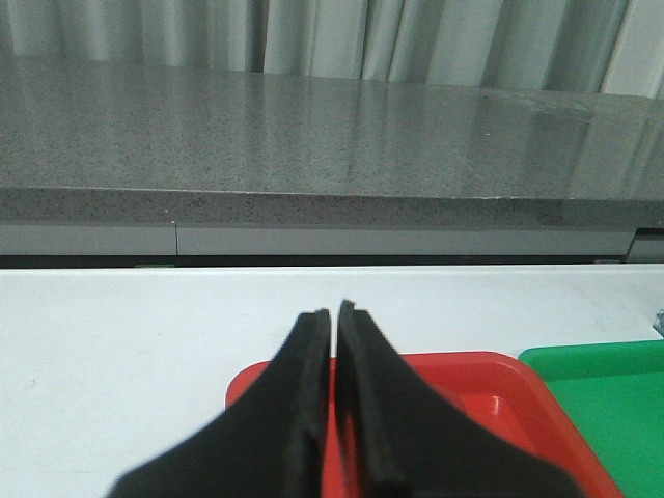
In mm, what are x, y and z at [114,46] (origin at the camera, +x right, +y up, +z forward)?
(-429, 354, 1009)

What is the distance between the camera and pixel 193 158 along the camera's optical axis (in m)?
0.640

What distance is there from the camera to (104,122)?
2.353 ft

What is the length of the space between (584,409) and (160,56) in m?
0.948

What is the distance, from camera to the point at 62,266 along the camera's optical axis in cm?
58.7

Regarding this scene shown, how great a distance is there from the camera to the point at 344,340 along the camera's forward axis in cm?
10.6

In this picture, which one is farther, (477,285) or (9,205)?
(477,285)

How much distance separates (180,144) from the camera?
0.675 m

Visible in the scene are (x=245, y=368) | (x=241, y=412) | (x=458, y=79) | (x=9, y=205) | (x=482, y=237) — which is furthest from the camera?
(x=458, y=79)

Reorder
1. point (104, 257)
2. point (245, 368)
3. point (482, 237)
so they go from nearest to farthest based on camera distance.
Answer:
1. point (245, 368)
2. point (104, 257)
3. point (482, 237)

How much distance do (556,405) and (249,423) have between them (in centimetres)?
41.4

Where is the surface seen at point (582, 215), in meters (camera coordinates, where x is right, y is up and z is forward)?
(0.320, 0.014, 0.656)

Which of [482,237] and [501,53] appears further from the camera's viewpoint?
[501,53]

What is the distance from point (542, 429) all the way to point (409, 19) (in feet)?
2.817

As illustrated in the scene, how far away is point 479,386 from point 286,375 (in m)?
0.416

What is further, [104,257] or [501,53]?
[501,53]

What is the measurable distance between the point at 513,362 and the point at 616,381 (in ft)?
0.393

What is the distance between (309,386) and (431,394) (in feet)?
0.065

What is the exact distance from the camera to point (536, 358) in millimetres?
480

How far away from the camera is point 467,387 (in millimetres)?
460

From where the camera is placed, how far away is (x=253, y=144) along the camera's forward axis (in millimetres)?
704

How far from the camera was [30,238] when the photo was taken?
1.851ft

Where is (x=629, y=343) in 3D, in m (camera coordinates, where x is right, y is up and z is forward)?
(0.294, -0.117, 0.510)
